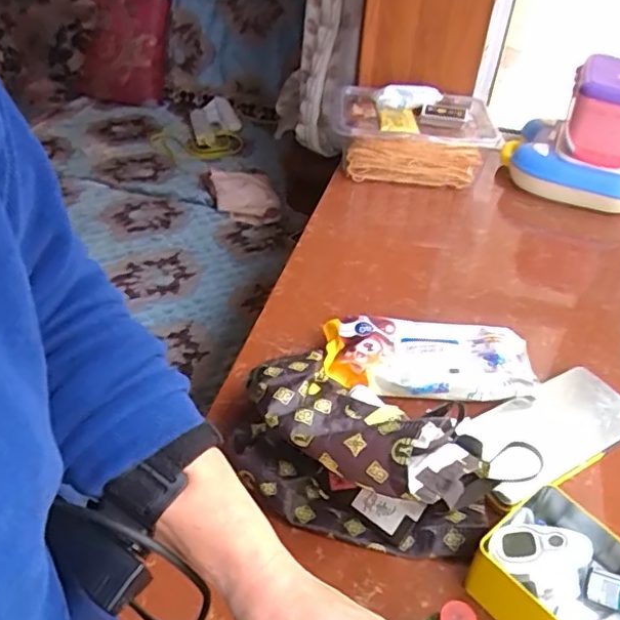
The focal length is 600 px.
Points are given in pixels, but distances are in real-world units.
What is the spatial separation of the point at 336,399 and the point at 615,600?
0.329 m

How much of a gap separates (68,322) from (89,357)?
0.023m

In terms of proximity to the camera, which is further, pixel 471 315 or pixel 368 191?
pixel 368 191

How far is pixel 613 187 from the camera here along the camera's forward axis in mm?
1229

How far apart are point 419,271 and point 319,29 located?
0.858 metres

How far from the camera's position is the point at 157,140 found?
2.338m

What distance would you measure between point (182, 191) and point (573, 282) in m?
1.330

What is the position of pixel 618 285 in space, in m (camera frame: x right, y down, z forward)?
(0.540, -0.043, 1.026)

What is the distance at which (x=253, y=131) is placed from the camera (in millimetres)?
2648

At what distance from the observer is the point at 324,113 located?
1667 millimetres

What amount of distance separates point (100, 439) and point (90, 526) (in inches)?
2.15

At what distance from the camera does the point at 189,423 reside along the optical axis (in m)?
0.367

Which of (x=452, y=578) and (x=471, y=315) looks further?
(x=471, y=315)

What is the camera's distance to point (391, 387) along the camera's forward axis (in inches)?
29.75

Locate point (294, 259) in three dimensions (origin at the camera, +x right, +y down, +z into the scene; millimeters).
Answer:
(-26, -86, 1047)

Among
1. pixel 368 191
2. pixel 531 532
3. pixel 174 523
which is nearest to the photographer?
pixel 174 523

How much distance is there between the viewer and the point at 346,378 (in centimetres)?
76.9

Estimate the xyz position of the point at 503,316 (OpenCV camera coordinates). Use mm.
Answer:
(308, 10, 942)

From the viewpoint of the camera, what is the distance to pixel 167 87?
8.501 ft

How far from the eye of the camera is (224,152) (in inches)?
91.94

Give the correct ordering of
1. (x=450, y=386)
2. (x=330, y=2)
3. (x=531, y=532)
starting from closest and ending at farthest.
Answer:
1. (x=531, y=532)
2. (x=450, y=386)
3. (x=330, y=2)

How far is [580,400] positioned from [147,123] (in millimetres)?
2145

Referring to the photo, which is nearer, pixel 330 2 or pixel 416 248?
pixel 416 248
